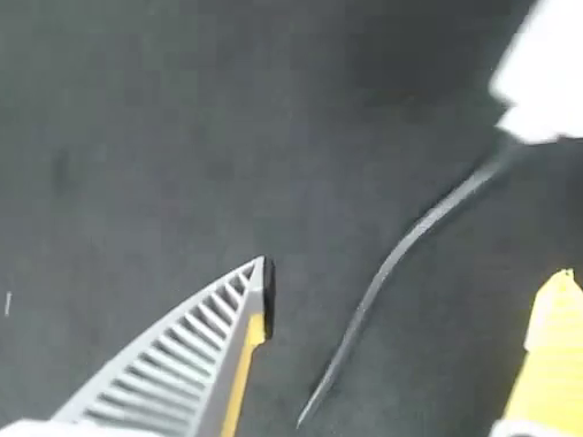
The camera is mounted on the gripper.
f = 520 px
the spot at pixel x=63, y=293 depth estimate - 202 mm
camera proximity the spot at pixel x=278, y=106 vs the spot at pixel x=152, y=351 - the spot at pixel x=152, y=351
distance from the spot at pixel x=63, y=293 to the spot at pixel x=342, y=409 - 114 mm
distant one of the spot at pixel x=435, y=52, the spot at pixel x=132, y=237 - the spot at pixel x=132, y=237
